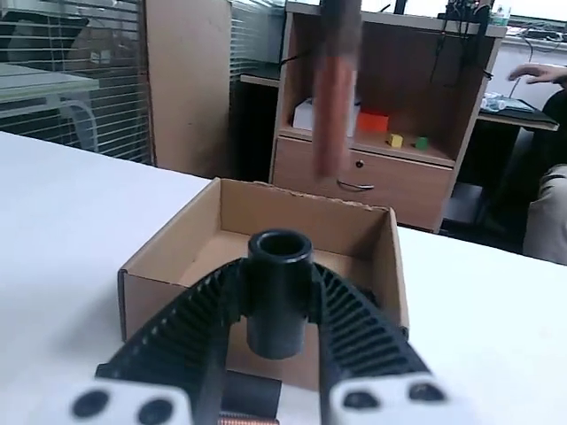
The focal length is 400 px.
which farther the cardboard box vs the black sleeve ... the cardboard box
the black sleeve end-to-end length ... 1.7 inches
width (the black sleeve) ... 0.8 inches
